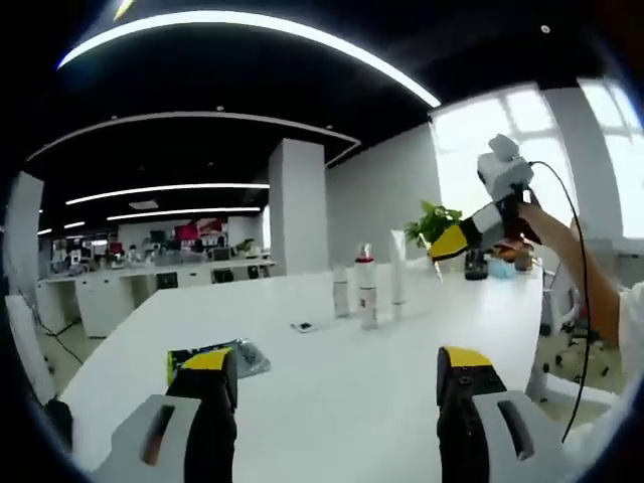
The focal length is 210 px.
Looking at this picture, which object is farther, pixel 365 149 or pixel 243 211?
pixel 243 211

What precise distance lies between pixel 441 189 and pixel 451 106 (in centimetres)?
118.1

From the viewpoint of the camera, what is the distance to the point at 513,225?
184 millimetres

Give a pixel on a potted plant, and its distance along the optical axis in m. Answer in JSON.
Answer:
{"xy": [433, 224], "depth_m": 0.988}

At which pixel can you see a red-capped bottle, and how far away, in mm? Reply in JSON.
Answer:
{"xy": [365, 292], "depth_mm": 400}

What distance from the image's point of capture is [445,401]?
6.0cm

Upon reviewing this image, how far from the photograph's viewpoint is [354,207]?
11.651ft

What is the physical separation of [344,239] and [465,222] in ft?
11.826

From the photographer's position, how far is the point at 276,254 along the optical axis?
10.109 feet

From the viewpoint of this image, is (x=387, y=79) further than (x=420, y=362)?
Yes

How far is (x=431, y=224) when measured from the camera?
996mm

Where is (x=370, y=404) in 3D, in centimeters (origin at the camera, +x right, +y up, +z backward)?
(4.2, -16.2, -18.6)

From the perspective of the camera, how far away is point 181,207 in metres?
4.276

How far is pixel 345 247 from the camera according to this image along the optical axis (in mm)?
3782

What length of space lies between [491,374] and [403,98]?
303.6 cm

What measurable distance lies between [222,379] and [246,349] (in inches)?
11.29

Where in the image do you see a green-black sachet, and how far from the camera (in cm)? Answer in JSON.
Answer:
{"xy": [247, 355], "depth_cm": 29.6}

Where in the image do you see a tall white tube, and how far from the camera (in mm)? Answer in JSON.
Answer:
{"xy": [398, 267], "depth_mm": 441}

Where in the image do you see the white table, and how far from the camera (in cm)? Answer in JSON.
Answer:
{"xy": [331, 403], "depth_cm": 19.3}

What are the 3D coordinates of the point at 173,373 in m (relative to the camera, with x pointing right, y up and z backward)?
(-0.231, -0.175, -0.208)

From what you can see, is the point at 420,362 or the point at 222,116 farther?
the point at 222,116

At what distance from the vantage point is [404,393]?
195mm

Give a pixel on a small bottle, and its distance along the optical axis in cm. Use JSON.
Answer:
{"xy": [341, 290], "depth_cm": 47.6}
